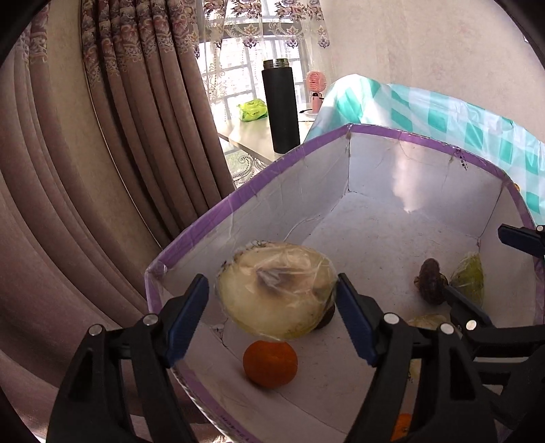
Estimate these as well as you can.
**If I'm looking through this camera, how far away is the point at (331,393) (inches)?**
5.2 inches, roughly.

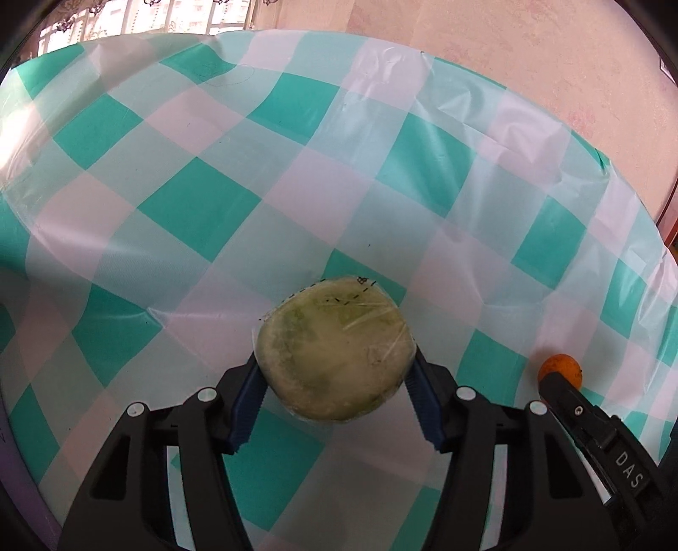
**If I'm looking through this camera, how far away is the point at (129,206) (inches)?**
4.3 inches, roughly.

